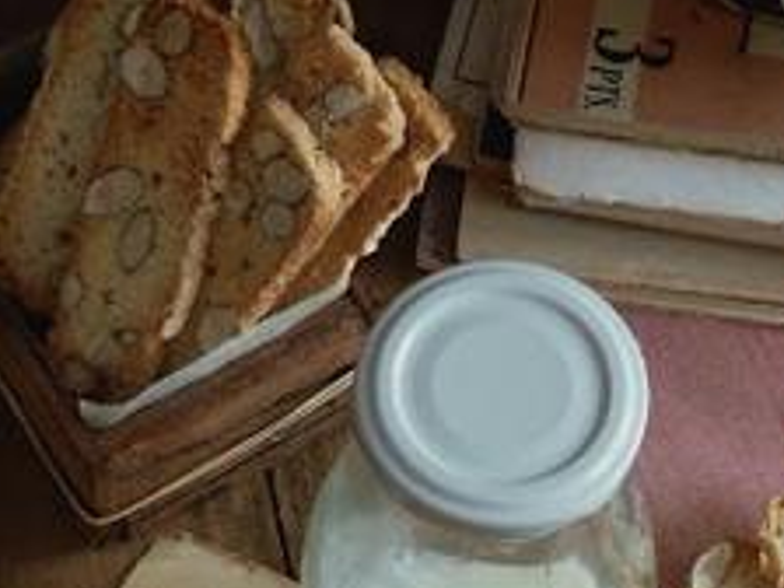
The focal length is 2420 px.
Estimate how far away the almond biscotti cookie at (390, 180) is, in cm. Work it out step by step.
Edges: (394, 60), (294, 303)
Real size ≈ 7.1 cm
Size in the image = √((394 − 294)² + (303 − 60)²) = 263 px
Distance = focal length × real size ÷ size in the image = 2420 × 7.1 ÷ 263 = 65.3 cm
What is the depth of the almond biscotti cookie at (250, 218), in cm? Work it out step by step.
Edges: (276, 97), (191, 363)
Real size ≈ 7.4 cm
Size in the image = √((276 − 191)² + (363 − 97)²) = 279 px
Distance = focal length × real size ÷ size in the image = 2420 × 7.4 ÷ 279 = 64.2 cm
